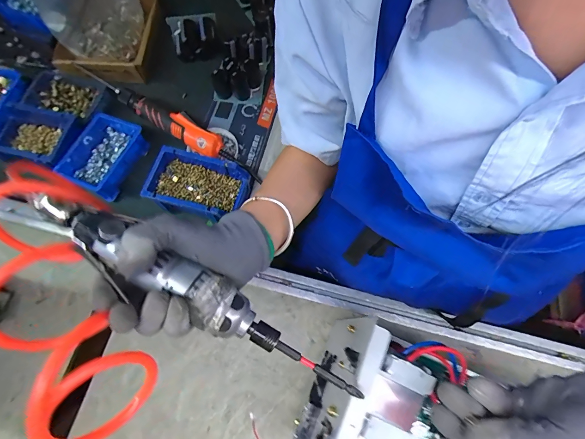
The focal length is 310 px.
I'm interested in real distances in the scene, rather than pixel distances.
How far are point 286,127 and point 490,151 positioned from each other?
0.224 meters

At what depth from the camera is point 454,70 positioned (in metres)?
0.188

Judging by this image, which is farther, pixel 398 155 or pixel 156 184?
pixel 156 184

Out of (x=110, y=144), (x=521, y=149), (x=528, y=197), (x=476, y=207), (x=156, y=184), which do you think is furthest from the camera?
(x=110, y=144)

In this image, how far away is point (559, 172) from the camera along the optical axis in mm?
196

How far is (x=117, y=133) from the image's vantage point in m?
0.625

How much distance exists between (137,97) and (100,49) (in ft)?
0.700

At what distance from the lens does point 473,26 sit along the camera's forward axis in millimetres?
168

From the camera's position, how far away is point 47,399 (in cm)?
18.8

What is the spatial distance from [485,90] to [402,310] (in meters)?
0.454

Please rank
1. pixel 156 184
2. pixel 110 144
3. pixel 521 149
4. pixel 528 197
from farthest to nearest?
1. pixel 110 144
2. pixel 156 184
3. pixel 528 197
4. pixel 521 149

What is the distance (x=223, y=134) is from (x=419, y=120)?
1.611 feet

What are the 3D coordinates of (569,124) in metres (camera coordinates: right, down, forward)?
(0.155, -0.053, 0.176)

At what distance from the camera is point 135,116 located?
61.7cm

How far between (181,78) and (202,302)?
0.617 m

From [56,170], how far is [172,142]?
0.213m

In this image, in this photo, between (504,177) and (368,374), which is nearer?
(504,177)

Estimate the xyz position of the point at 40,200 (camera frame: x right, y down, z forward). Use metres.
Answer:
(-0.202, -0.015, 0.251)

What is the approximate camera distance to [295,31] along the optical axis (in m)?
0.243

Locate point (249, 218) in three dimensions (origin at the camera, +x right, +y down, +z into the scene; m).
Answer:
(-0.041, -0.001, 0.301)

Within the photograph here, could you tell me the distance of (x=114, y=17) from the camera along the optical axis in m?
0.714

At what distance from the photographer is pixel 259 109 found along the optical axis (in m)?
0.675
